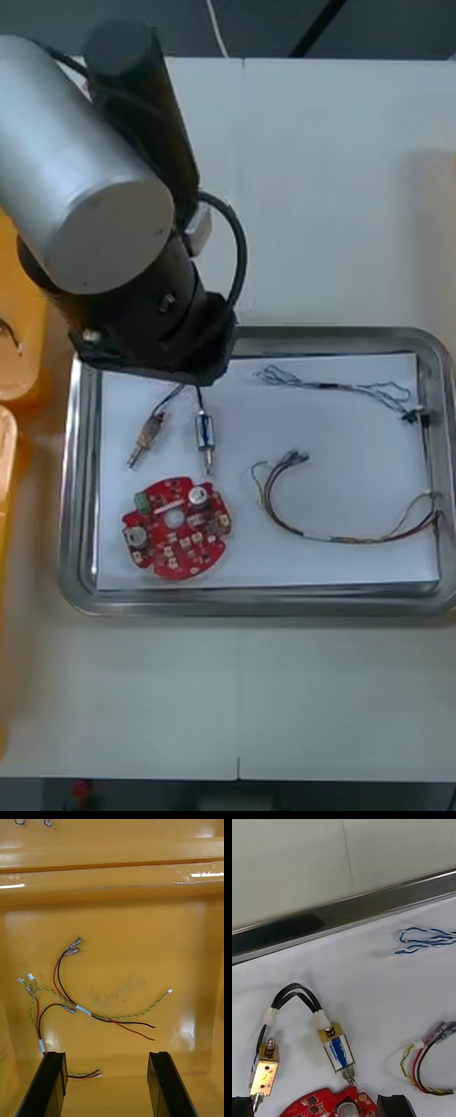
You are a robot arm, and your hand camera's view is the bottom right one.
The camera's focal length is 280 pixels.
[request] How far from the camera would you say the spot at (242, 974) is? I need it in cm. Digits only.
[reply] 15.6
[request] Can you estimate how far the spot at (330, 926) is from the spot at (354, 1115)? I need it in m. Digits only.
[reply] 0.139
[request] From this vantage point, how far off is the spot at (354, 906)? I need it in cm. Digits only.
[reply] 13.3
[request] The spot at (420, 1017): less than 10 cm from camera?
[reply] nope
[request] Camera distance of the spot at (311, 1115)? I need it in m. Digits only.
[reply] 0.205
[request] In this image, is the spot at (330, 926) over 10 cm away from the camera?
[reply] yep
